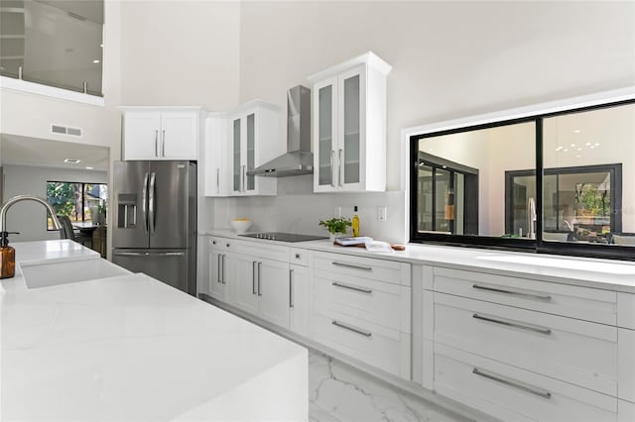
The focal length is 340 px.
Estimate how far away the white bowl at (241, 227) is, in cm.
397.3
